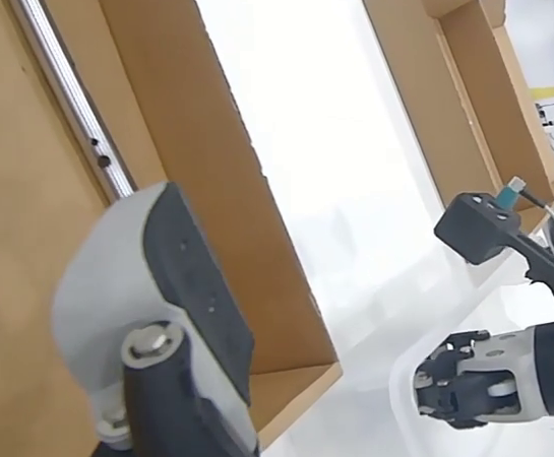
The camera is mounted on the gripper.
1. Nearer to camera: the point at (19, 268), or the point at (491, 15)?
the point at (19, 268)
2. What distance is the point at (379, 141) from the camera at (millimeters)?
approximately 478 mm
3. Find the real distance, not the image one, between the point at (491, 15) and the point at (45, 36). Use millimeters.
approximately 665 mm
